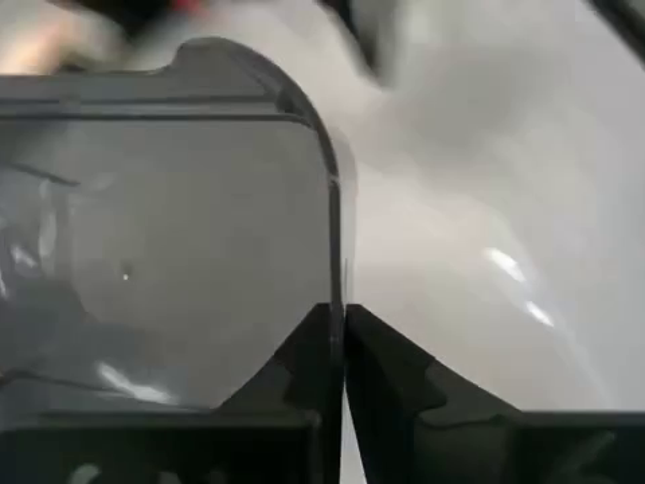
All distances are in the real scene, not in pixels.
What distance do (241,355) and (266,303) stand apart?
24 mm

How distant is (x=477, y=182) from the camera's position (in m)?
0.34

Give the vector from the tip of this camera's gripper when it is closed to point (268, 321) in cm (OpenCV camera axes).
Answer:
(-2.6, 1.2, 6.2)

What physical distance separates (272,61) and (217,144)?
0.29 m

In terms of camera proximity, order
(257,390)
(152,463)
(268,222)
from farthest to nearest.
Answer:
(268,222)
(257,390)
(152,463)

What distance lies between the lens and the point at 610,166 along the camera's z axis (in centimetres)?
30.9

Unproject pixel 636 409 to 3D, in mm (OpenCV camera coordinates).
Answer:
(198, 106, 282)

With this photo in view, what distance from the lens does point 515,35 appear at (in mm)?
346

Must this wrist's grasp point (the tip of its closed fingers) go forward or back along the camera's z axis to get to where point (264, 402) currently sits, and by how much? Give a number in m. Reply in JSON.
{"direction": "back", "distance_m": 0.051}

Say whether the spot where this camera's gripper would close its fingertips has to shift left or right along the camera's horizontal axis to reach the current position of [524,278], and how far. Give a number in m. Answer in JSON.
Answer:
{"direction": "right", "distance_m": 0.139}

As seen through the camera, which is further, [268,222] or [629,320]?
[629,320]

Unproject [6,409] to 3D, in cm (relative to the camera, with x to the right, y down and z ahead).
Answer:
(-14.5, 7.6, 18.8)

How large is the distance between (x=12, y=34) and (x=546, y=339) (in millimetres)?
708

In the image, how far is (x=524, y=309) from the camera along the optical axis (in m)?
0.31

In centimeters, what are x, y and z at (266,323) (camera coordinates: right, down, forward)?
(-2.2, 3.2, 17.2)

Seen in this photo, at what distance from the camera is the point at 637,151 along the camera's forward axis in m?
0.30

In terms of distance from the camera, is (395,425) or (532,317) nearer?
(395,425)

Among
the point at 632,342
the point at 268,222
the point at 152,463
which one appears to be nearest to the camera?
the point at 152,463

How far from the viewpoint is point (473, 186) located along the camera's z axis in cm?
33.8

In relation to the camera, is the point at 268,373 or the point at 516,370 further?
the point at 516,370

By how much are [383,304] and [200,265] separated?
20.2 cm

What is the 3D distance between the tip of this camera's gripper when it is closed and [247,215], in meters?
0.08

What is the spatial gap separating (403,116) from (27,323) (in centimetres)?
30.3

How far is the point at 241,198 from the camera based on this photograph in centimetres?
17.1

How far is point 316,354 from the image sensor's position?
7.6 cm

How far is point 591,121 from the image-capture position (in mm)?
317

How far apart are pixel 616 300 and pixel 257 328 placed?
252mm
